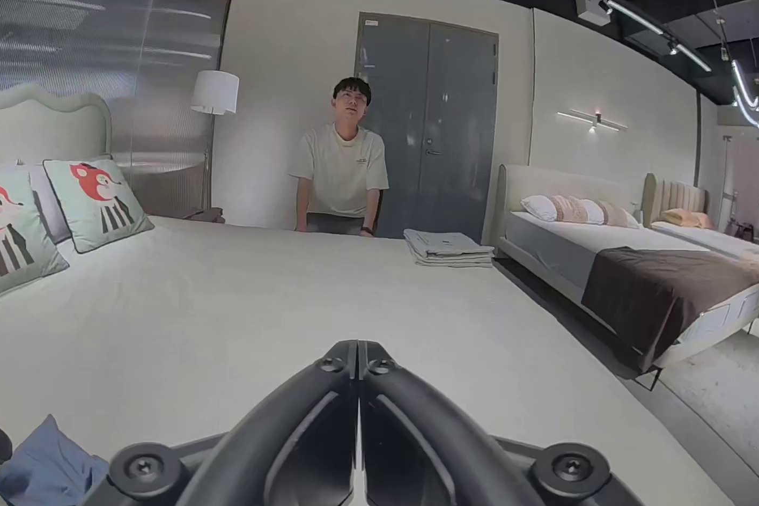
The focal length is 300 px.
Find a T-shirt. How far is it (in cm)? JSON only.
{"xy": [343, 168], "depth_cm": 148.0}
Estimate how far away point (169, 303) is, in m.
0.583
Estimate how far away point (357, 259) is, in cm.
104.8
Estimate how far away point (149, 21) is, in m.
1.462
